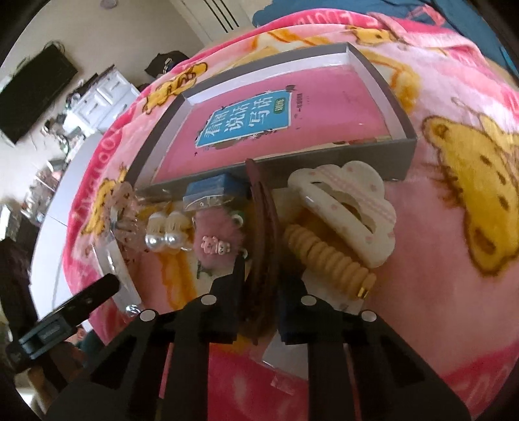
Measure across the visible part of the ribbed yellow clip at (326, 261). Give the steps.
Real size: about 1.7 cm
Edges: (317, 275), (335, 248)
Size in pixels = sqrt((335 - 317)^2 + (275 - 248)^2) = 32 px
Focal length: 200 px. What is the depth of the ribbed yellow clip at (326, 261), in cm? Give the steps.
Depth = focal length * real size / size in pixels = 200 * 1.7 / 32 = 10.6 cm
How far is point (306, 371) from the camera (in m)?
0.080
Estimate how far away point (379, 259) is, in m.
0.083
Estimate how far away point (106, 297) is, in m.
0.126
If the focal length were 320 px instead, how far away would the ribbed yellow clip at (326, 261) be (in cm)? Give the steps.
Depth = focal length * real size / size in pixels = 320 * 1.7 / 32 = 17.0 cm
